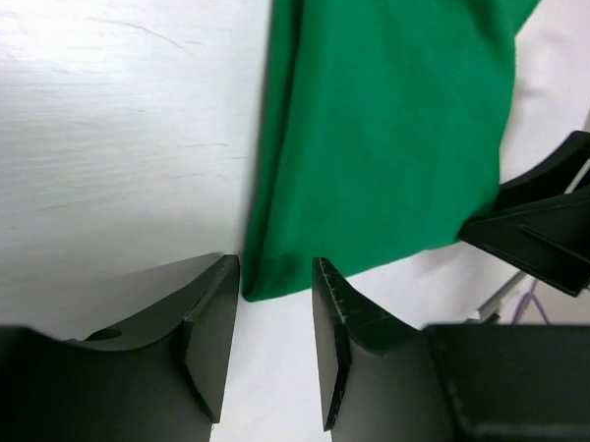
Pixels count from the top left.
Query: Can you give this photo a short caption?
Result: Black grippers working with a green cloth on a pale surface.
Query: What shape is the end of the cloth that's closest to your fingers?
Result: It comes to a narrow, slightly blunt corner.
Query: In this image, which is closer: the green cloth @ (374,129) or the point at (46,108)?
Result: The point at (46,108), it seems.
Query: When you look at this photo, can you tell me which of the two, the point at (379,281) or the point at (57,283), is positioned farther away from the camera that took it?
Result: The point at (379,281) is farther.
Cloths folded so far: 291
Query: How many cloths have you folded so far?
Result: 291 cloths
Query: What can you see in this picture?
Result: A green cloth lies on a pale, smooth surface, with black gripper fingers at the bottom edge near one of its corners and another black gripper-like part touching it on the right.
